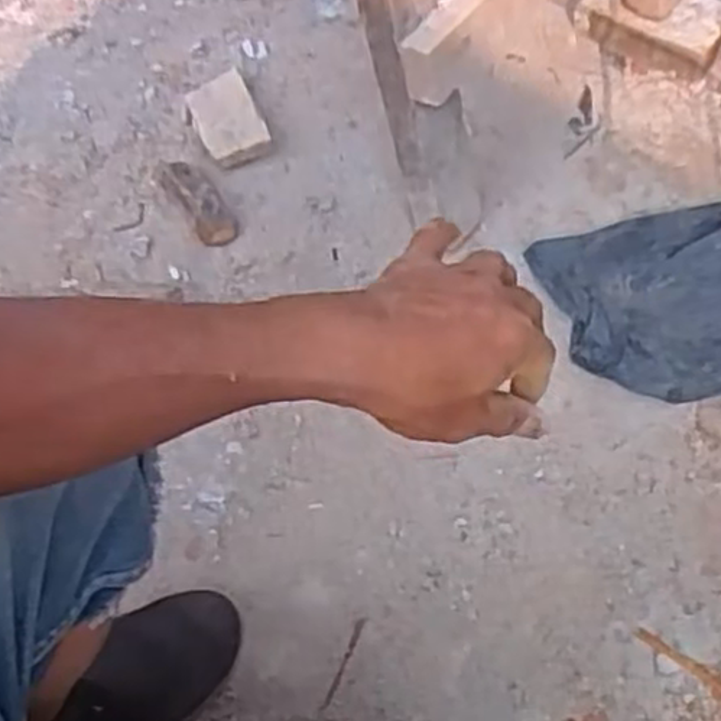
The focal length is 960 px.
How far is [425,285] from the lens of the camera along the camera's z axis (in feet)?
1.46

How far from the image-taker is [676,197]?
104.5 centimetres

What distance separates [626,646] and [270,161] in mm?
601

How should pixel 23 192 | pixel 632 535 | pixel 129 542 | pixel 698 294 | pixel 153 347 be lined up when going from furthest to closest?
pixel 23 192 > pixel 698 294 > pixel 632 535 > pixel 129 542 > pixel 153 347

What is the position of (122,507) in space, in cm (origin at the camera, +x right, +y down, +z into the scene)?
(-11.9, 7.4, 47.4)

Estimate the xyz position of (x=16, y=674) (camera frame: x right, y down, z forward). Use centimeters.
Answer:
(-17.0, 15.5, 46.3)

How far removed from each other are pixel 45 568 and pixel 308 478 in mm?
427

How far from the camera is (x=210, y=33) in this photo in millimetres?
1161

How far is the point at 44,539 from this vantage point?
45.0 centimetres

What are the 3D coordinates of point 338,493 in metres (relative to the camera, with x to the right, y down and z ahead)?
(-0.020, 0.122, 0.865)

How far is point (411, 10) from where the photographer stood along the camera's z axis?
0.80 meters

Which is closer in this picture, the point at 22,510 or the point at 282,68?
the point at 22,510

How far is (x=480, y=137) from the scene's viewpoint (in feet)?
3.54

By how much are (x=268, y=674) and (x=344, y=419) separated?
254mm

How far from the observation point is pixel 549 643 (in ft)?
2.60

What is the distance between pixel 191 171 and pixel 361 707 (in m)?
0.56

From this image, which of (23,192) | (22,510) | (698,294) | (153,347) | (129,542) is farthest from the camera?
(23,192)

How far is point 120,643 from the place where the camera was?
2.467 feet

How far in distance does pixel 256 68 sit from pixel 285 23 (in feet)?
0.30

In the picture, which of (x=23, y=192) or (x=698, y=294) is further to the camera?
(x=23, y=192)

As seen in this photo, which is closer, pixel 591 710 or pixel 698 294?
pixel 591 710

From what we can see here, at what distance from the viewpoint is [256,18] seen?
1.18m

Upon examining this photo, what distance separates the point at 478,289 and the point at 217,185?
632mm
